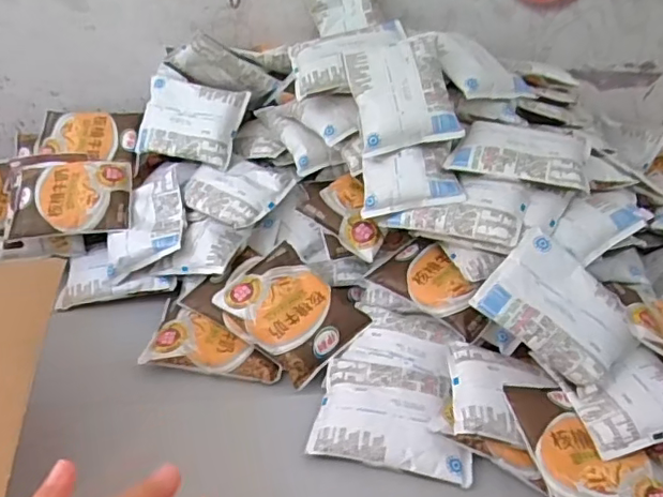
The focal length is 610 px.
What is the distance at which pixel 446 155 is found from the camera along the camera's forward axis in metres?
0.589

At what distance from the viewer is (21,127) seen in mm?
790

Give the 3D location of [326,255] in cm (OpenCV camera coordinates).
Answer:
(-0.6, 0.7, 64.6)

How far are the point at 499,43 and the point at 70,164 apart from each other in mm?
565

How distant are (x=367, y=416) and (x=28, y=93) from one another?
0.596 meters

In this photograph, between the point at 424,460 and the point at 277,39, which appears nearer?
the point at 424,460

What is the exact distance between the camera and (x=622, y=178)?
1.968 feet

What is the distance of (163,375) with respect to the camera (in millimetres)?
550

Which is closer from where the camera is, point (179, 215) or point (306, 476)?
point (306, 476)

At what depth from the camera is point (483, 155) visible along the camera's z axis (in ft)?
1.890

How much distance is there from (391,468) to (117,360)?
261 mm

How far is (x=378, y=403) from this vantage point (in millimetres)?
510

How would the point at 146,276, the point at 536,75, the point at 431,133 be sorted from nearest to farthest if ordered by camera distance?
the point at 431,133
the point at 146,276
the point at 536,75

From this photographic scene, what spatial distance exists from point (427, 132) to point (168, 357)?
0.321 metres

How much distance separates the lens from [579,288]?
1.688 ft

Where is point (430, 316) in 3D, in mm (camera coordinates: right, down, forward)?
(93, 64, 578)

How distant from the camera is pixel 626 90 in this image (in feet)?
2.850

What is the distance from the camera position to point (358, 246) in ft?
1.999

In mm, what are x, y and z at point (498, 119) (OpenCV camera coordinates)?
(175, -135, 641)

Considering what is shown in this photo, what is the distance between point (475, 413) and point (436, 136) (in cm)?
26.0

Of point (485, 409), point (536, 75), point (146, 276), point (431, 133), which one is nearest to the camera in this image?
point (485, 409)

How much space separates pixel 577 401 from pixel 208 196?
1.351ft
